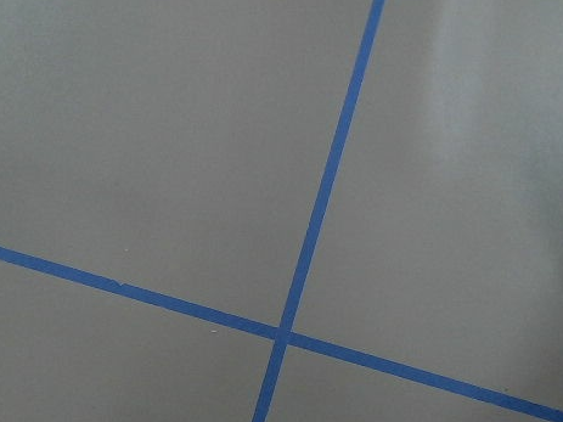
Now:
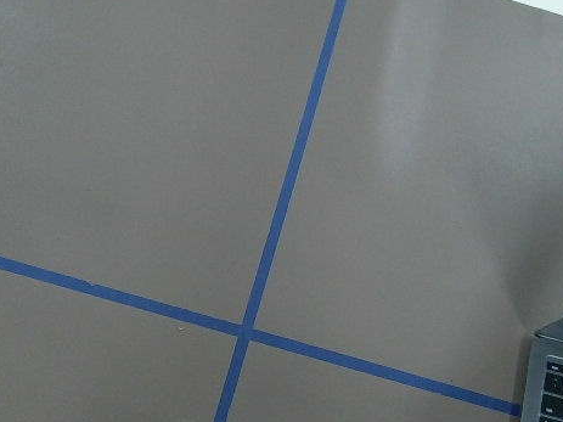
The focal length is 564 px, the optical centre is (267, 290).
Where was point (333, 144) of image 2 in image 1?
[377, 132]
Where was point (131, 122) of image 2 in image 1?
[162, 111]
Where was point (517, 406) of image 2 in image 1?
out of view
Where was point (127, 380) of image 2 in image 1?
[157, 385]
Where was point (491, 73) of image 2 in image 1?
[551, 53]
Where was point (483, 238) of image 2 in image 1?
[542, 234]
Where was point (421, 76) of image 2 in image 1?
[473, 56]
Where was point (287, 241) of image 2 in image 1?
[327, 238]
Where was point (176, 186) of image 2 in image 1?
[209, 179]
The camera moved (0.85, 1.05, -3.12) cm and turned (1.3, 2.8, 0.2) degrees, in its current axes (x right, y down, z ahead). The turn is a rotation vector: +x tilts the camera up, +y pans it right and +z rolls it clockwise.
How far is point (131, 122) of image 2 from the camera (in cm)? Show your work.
Same point in image 1: (162, 111)
Lens distortion: small
With the camera's turn undone = (162, 111) rotated by (-1.3, -2.8, -0.2) degrees = (133, 124)
Parallax in x = 133 - 131 = 2 px, too small to triangulate
Depth ~ 50.8 cm
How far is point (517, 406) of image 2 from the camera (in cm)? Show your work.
Same point in image 1: out of view, so can't triangulate
Depth ~ 47.1 cm
